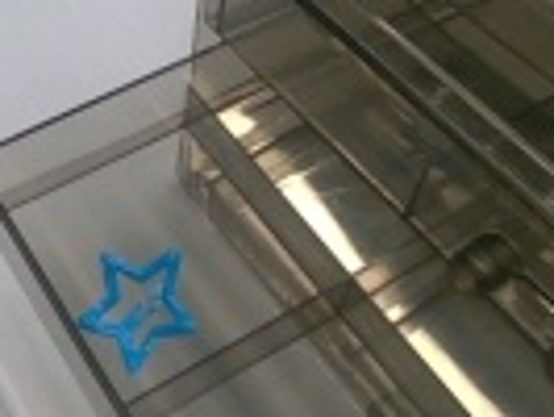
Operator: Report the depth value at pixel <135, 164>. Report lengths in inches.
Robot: 12 inches
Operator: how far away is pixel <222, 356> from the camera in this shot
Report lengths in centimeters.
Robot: 26 centimeters
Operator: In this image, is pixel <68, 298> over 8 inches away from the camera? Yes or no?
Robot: yes
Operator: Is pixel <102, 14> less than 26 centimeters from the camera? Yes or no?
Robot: no
